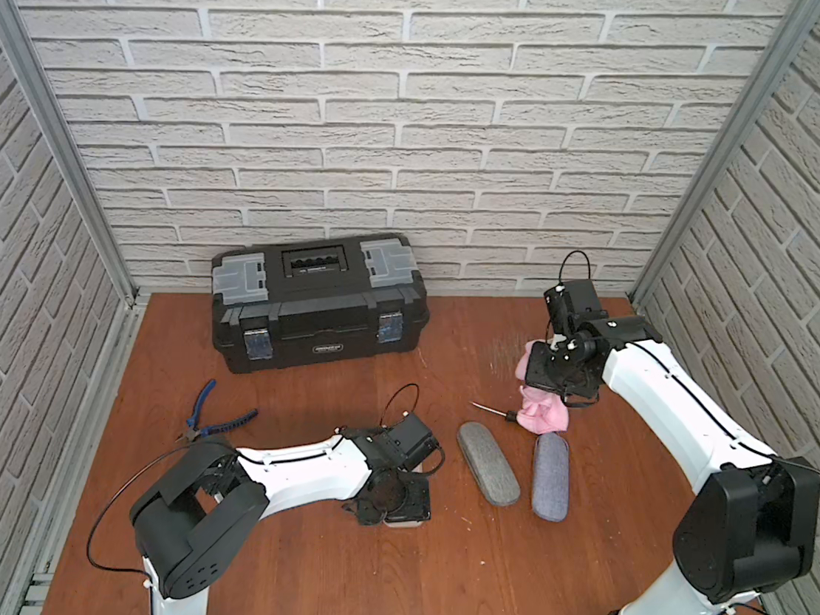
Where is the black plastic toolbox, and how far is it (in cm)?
(314, 301), 97.4 cm
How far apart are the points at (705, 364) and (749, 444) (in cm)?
63.7
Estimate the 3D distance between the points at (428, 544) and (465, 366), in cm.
38.2
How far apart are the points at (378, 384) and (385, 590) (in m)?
0.387
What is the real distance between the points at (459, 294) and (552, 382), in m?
0.483
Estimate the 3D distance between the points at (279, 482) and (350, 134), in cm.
69.0
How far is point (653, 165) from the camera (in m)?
1.022
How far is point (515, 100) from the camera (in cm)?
92.4
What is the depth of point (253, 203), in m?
1.095
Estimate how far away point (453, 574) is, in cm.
84.6
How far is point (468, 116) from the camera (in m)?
0.950
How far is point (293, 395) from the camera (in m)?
1.056
